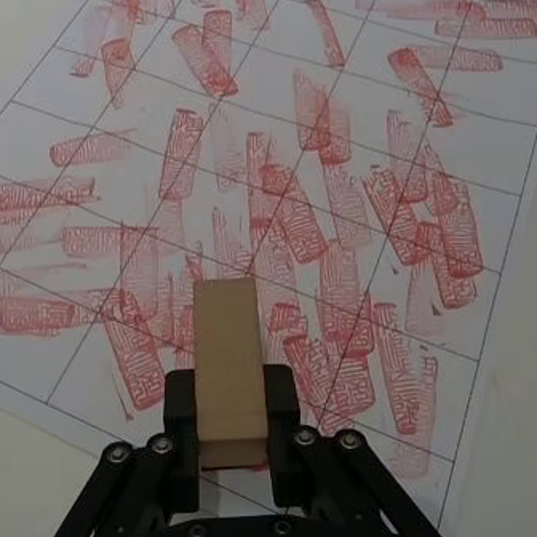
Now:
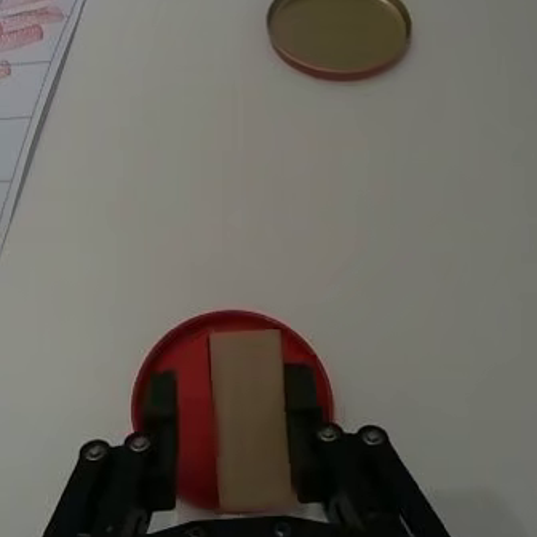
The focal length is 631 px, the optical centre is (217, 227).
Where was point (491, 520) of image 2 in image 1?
out of view
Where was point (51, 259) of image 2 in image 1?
out of view
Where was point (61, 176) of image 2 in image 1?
out of view
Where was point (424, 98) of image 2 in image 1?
out of view
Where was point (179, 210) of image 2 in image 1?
out of view
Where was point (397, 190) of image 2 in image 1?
out of view
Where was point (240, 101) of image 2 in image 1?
out of view
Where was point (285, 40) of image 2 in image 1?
out of view
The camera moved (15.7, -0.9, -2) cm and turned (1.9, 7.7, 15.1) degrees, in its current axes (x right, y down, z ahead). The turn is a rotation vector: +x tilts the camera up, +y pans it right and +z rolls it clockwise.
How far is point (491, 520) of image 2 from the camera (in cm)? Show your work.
In image 1: out of view, so can't triangulate
Depth ≈ 18.7 cm
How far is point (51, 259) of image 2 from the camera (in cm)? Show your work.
In image 1: out of view, so can't triangulate
Depth ≈ 24.2 cm
